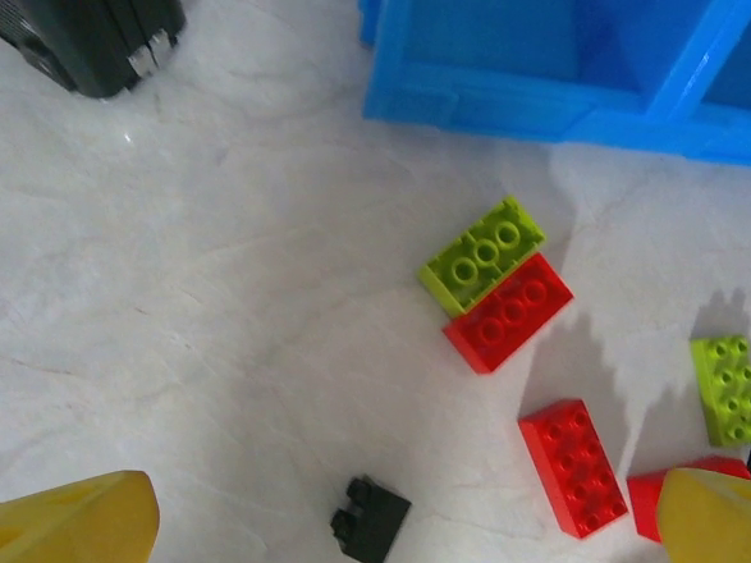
[request] Using the camera on the wrist, should the hand be nudged up or down to point right at the black briefcase at (97, 47)?
[reply] Up.
[request] my fingertips and the lime green brick at (504, 237): how far apart in metres?
[reply] It's 0.199 meters.
[request] How far is the black briefcase at (97, 47) beyond where the jaws currently end, along the gripper axis in metres?
[reply] Something like 0.160 meters.
[request] Side of the black briefcase at (97, 47) with respect to the end effector: left or right?
[reply] Left, as far as I can tell.
